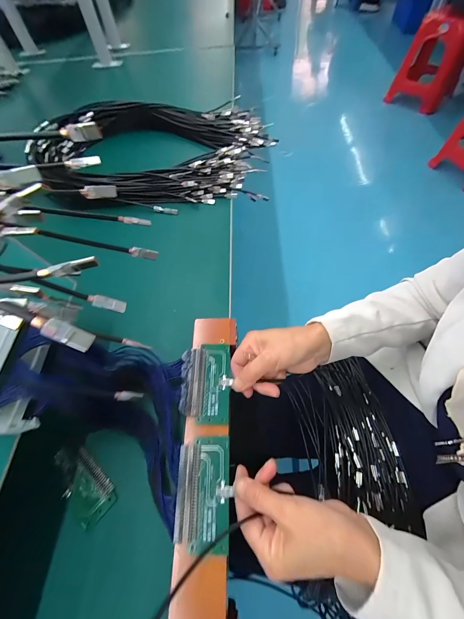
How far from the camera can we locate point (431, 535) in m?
0.309

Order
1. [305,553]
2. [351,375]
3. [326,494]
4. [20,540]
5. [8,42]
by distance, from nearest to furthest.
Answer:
1. [305,553]
2. [20,540]
3. [326,494]
4. [351,375]
5. [8,42]

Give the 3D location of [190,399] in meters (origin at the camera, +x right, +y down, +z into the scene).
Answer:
(-0.049, 0.107, 0.308)

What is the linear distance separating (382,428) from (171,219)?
502 millimetres

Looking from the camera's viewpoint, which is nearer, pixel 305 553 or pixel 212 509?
pixel 305 553

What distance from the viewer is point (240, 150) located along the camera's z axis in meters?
0.547

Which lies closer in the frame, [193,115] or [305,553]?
[305,553]

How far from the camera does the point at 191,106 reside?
3.372ft

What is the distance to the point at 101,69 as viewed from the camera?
903 millimetres

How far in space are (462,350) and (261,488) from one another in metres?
0.214

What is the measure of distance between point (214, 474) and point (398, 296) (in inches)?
12.29

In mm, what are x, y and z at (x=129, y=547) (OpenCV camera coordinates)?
(-103, 239, 260)

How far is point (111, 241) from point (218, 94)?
33.82 inches

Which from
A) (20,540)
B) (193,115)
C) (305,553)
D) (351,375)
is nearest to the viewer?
(305,553)

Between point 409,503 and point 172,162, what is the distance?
80.5 centimetres

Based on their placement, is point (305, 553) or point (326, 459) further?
point (326, 459)

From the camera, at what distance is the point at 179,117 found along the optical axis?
61.9cm

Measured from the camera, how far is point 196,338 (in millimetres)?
353

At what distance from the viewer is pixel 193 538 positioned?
0.242m

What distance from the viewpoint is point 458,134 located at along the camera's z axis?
1.523 m

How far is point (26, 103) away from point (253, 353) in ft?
4.012

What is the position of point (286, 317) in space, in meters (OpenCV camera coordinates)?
(0.582, 0.084, 2.790)

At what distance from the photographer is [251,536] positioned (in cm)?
24.0
